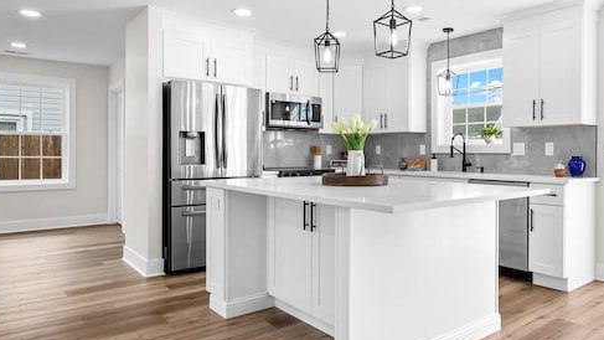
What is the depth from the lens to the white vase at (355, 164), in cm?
286.5
